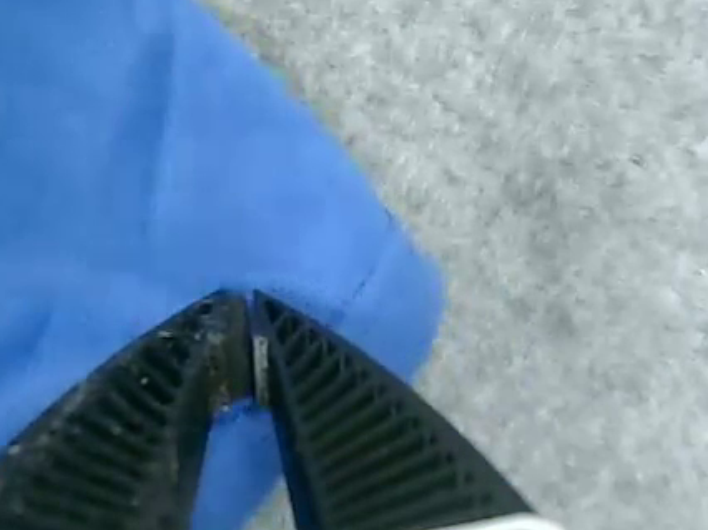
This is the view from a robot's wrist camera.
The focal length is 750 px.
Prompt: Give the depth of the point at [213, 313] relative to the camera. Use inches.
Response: 4.8 in, roughly.

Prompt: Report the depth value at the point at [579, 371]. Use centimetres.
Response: Roughly 19.1 cm.

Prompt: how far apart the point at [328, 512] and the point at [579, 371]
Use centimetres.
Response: Around 11.7 cm.

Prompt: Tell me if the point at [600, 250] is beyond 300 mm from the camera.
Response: nope

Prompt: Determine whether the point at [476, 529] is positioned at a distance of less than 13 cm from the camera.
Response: yep

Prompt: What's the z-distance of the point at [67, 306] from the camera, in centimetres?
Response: About 12.9 cm from the camera.

